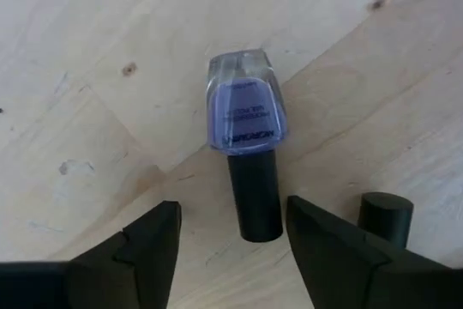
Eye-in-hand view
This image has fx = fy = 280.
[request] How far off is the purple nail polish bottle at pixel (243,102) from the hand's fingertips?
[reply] 4.7 cm
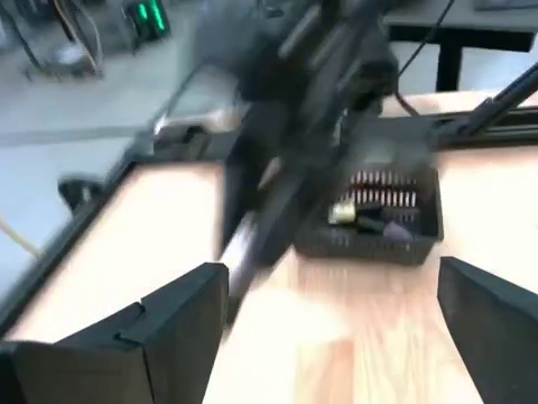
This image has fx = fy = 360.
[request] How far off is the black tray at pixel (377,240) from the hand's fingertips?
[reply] 23.5 cm
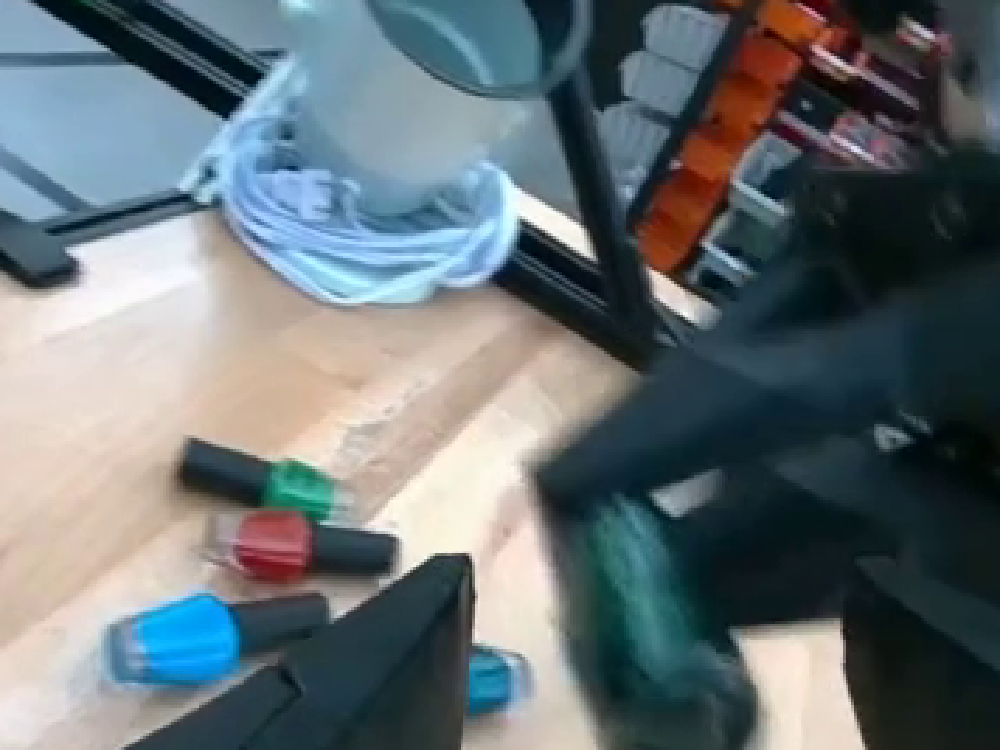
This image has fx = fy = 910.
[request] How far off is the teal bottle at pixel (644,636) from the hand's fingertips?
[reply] 1.3 cm
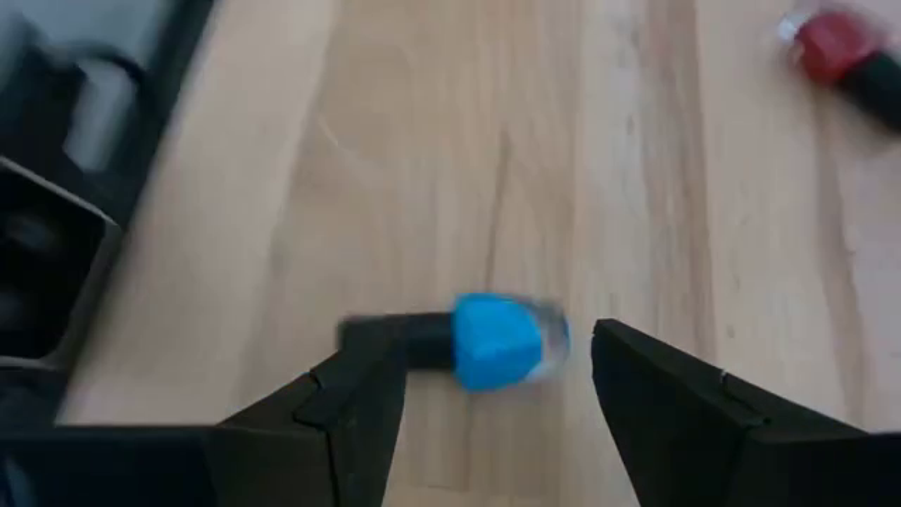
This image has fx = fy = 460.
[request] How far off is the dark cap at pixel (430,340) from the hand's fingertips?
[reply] 1.8 cm
